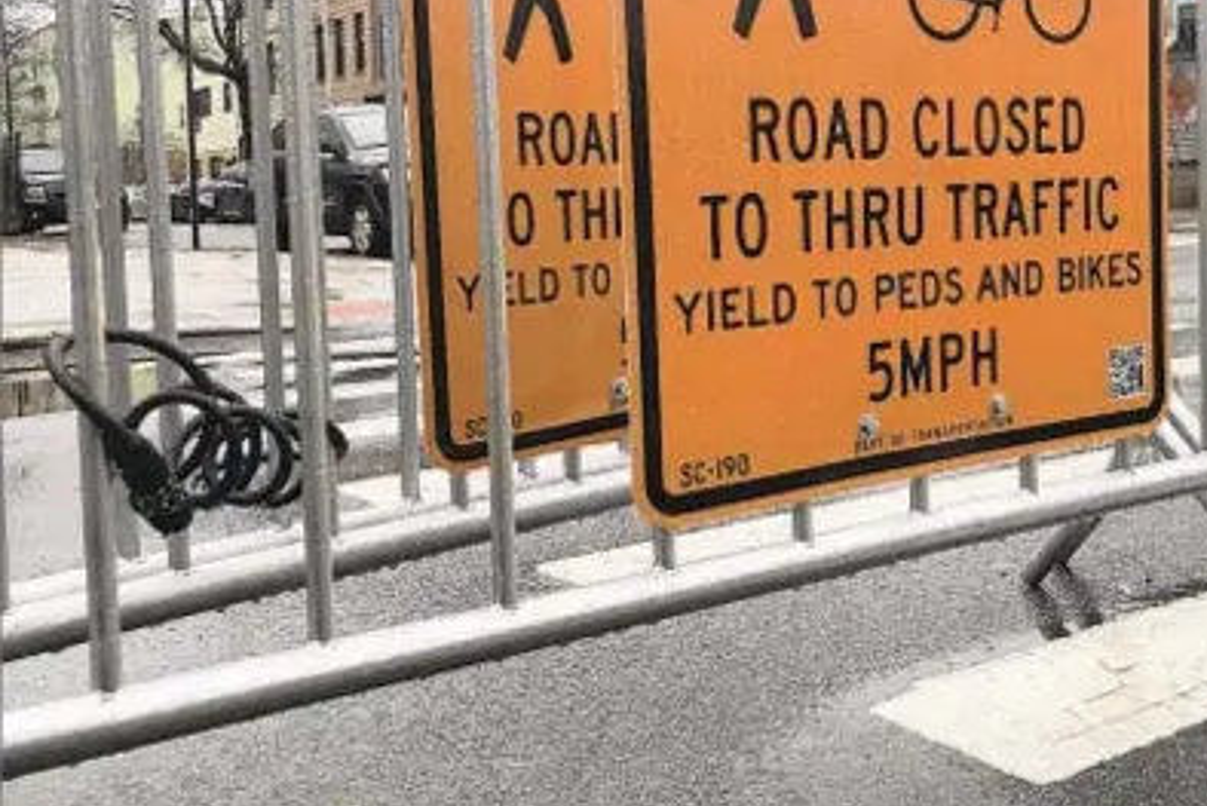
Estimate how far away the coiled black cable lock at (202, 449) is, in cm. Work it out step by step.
Edges: (51, 339), (299, 497)
Actual span: about 38.0 cm
Span in pixels = sqrt((299 - 51)^2 + (497 - 339)^2) = 294 px
Focal length: about 1620 px
Depth = focal length * actual span / span in pixels = 1620 * 38.0 / 294 = 209.4 cm
